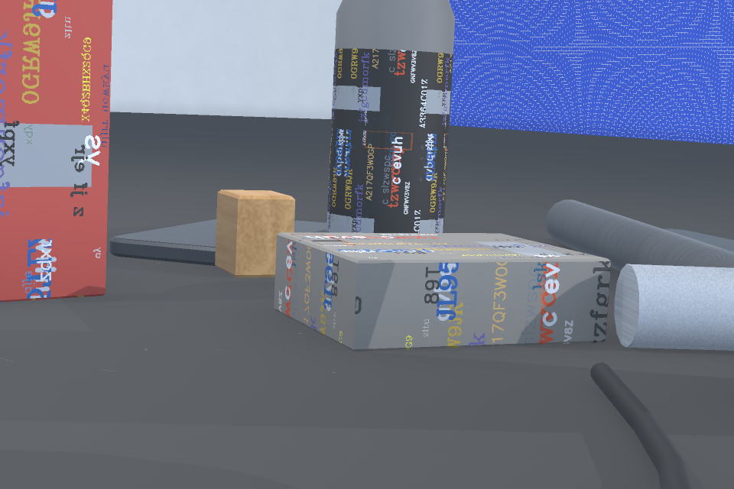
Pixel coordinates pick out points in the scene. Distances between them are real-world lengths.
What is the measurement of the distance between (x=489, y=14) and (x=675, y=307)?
12.614ft

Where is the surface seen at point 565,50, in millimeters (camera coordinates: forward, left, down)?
(3909, -610, -598)

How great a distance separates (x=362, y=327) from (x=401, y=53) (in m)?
0.198

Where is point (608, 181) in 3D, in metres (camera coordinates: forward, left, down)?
(1.367, -0.260, -0.068)

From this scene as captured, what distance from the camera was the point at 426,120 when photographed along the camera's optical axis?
0.555m

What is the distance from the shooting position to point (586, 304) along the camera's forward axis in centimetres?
41.1

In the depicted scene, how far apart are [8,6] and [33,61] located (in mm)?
20

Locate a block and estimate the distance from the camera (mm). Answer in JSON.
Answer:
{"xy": [251, 231], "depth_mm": 520}

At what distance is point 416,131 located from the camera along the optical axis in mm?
553

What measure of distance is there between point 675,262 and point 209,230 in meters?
0.234

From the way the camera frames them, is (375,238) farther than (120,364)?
Yes

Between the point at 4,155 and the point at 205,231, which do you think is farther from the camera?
the point at 205,231

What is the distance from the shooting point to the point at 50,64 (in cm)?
43.7

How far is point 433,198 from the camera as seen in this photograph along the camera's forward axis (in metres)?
0.563

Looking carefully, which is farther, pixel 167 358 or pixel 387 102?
pixel 387 102

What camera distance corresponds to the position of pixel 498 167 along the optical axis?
1.551 meters

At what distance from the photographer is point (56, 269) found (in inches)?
17.63

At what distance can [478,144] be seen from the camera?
7.867 feet
